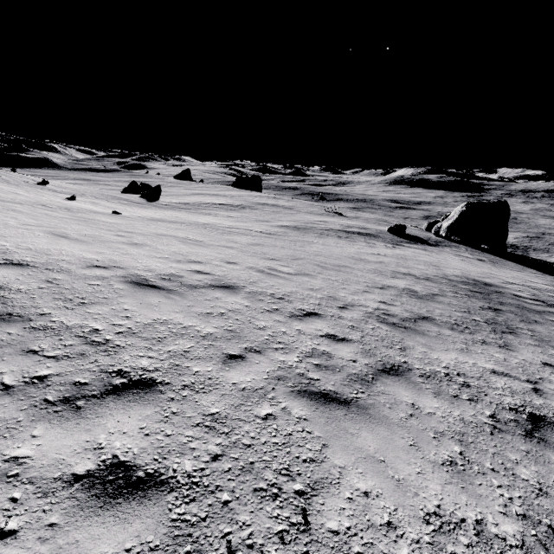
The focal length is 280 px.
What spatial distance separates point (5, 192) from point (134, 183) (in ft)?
104

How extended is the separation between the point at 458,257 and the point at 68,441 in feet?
96.2

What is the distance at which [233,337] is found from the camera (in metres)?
4.60

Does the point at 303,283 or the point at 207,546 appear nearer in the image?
the point at 207,546

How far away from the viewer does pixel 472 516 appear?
2.61 meters

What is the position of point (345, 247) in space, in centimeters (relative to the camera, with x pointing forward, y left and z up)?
(2005, -498, 216)

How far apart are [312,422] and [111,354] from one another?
8.41 feet

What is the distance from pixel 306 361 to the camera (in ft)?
14.6

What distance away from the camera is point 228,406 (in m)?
3.10

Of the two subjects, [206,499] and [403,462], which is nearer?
[206,499]

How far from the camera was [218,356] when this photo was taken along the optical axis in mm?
3971

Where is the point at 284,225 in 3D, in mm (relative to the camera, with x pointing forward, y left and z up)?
(27859, -740, 5180)

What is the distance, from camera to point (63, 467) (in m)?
2.09

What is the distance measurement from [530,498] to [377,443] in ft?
5.55

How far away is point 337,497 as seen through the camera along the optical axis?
2.42 meters

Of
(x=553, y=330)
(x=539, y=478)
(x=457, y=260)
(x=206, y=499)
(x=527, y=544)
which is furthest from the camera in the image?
(x=457, y=260)

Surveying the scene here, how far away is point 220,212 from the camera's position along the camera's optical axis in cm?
3288

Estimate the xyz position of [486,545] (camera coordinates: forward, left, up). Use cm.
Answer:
(238, -180, -231)

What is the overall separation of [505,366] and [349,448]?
542cm

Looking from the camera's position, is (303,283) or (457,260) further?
(457,260)

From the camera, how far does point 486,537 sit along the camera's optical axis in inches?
96.3

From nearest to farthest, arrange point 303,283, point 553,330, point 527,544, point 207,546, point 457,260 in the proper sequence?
1. point 207,546
2. point 527,544
3. point 303,283
4. point 553,330
5. point 457,260

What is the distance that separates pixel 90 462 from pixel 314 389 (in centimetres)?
257
